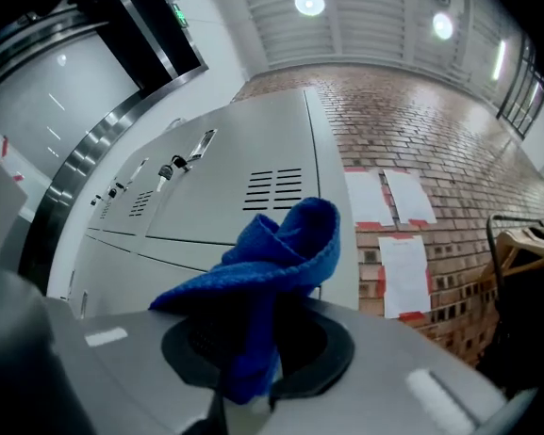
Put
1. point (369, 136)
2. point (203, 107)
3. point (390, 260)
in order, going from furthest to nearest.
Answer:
point (203, 107) > point (369, 136) > point (390, 260)

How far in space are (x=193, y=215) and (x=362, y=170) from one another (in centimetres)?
80.4

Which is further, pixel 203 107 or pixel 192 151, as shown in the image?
pixel 203 107

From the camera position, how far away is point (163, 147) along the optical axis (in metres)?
0.369

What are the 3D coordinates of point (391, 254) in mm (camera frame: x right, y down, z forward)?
(485, 147, 477)

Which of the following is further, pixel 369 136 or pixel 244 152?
pixel 369 136

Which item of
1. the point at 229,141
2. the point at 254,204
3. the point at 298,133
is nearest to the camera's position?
the point at 254,204

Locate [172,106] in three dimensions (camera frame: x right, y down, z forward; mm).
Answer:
(-739, -847, 771)

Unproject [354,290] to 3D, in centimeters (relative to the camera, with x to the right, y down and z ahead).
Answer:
(6.7, 5.9, 10.1)

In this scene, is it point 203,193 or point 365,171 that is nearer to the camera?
point 203,193

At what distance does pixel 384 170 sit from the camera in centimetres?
64.3

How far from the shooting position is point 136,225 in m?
0.209

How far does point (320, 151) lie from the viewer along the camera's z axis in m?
0.183

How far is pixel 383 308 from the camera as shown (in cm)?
40.8

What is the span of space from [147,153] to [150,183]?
0.291 meters

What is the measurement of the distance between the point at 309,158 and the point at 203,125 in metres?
0.362

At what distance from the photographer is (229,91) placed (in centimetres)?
170.9

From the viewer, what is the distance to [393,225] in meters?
0.513

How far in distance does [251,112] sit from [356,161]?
664 millimetres

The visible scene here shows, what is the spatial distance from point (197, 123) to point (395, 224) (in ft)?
2.785

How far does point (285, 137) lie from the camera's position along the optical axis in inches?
8.48

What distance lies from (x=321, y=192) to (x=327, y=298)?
10.5 cm

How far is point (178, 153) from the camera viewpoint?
0.298 meters
